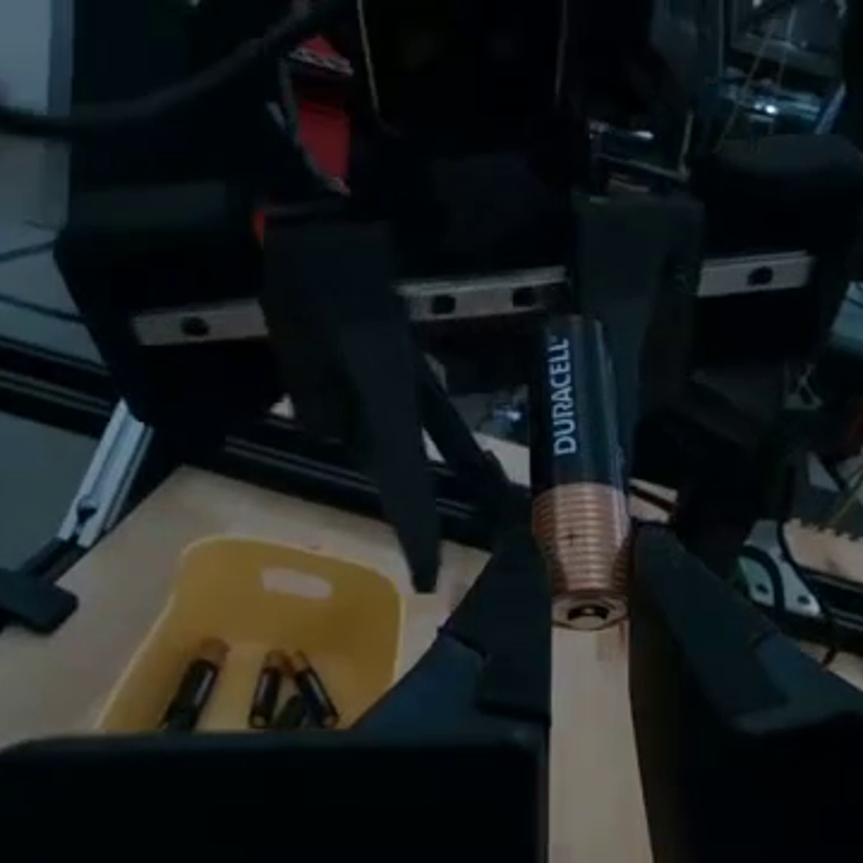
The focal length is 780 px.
In the image, to move the Duracell battery at (272, 672) to the black-and-copper battery at (581, 526), is the direction down or up?
Up
If the gripper picked up the black-and-copper battery at (581, 526), would it bring it closer to the camera or farther from the camera to place it at the yellow bin at (272, 598)?
Farther
Horizontally in the photo, is the path from the black-and-copper battery at (581, 526) to the Duracell battery at (272, 672) to the right or to the left?
Left
From the viewpoint of the camera, is the yellow bin at (272, 598) to the right or left of the black-and-copper battery at (581, 526)?
Left
is a 3 cm opening between the fingers too small for the black-and-copper battery at (581, 526)?
No
To get to the black-and-copper battery at (581, 526), which way along the depth axis does the Duracell battery at (272, 672) move, closer to the camera or farther from it?
Closer
